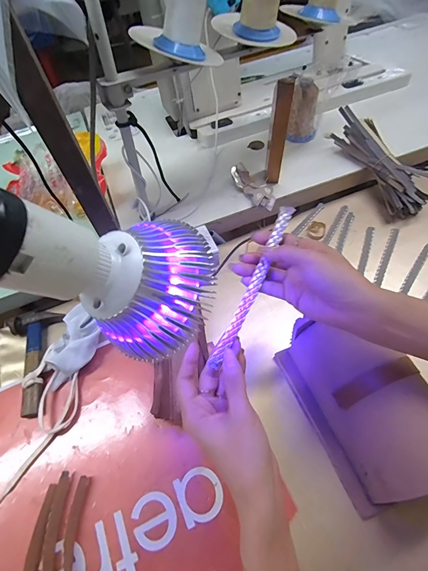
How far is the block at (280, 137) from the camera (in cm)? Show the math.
Opposite edges: (286, 77), (269, 183)
Real size: about 18.5 cm
Apparent size = sqrt((286 - 269)^2 + (183 - 77)^2) = 107 px
Focal length: about 310 px
Depth = focal length * real size / apparent size = 310 * 18.5 / 107 = 53.6 cm
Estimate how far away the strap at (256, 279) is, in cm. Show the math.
Opposite edges: (291, 206), (212, 369)
Real size: about 18.9 cm
Apparent size = sqrt((291 - 212)^2 + (369 - 206)^2) = 181 px
Depth = focal length * real size / apparent size = 310 * 18.9 / 181 = 32.4 cm
